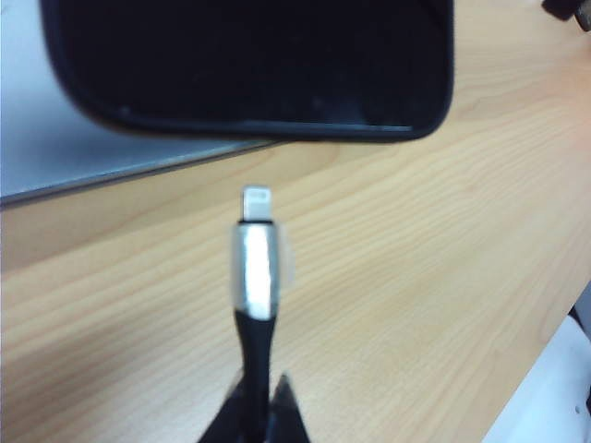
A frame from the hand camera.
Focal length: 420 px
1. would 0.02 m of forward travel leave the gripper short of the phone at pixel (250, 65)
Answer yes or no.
no
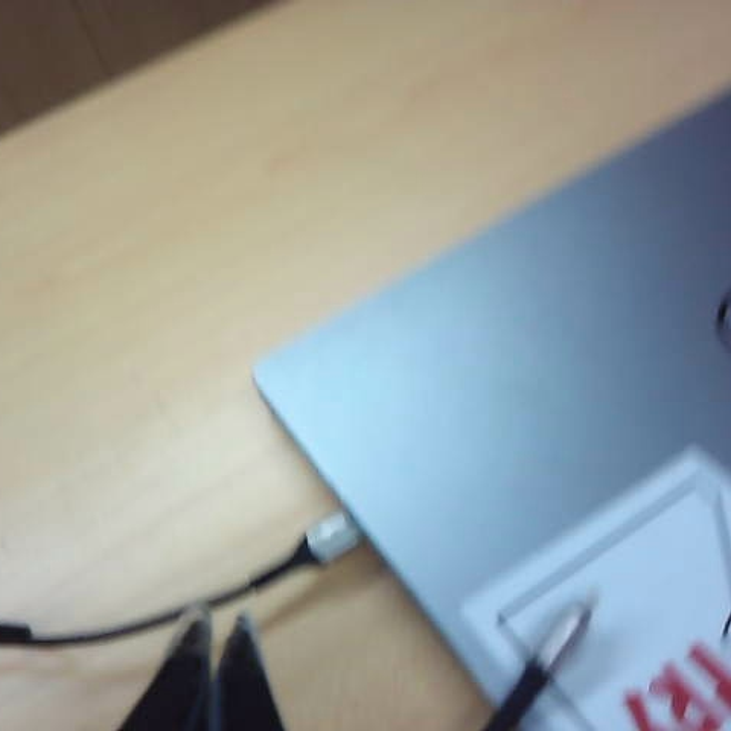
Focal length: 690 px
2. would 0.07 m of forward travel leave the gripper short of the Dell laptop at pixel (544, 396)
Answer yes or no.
yes
